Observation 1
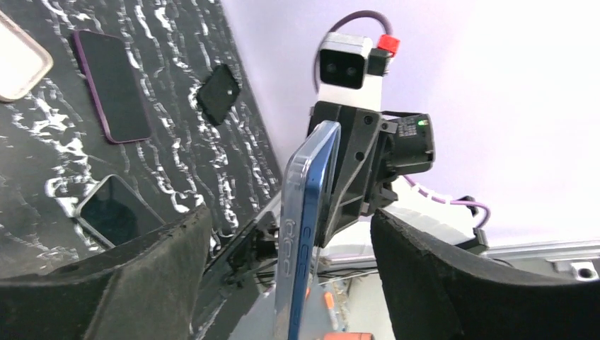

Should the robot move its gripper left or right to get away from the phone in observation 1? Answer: right
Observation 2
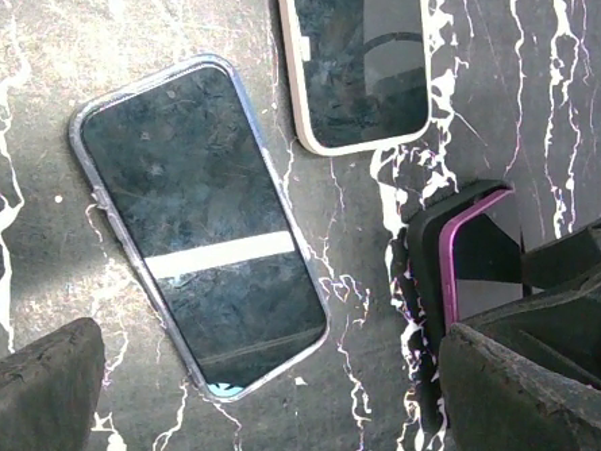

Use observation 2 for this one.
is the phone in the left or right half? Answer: left
